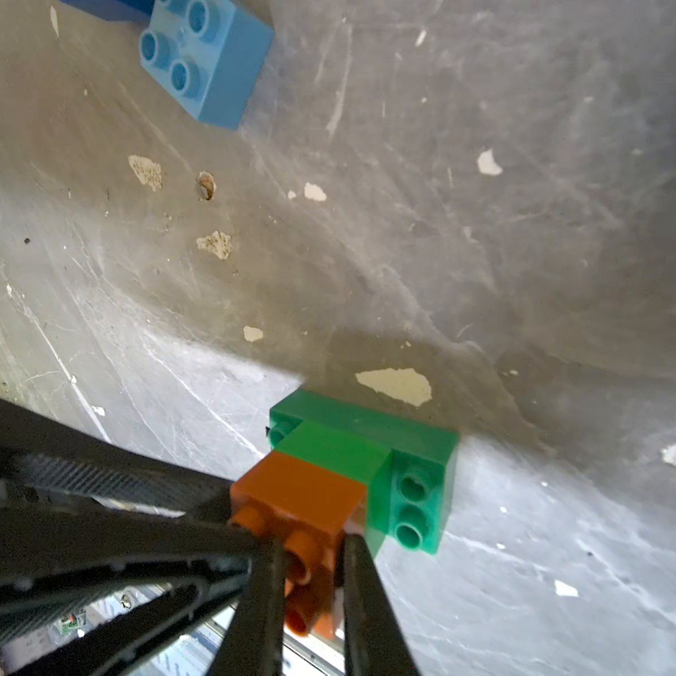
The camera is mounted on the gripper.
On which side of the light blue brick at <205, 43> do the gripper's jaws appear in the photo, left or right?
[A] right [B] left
A
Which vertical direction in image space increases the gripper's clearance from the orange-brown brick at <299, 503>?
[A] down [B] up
A
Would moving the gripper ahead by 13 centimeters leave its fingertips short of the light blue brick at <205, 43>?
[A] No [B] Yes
A
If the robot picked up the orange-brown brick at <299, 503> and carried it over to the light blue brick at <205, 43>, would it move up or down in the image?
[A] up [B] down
A
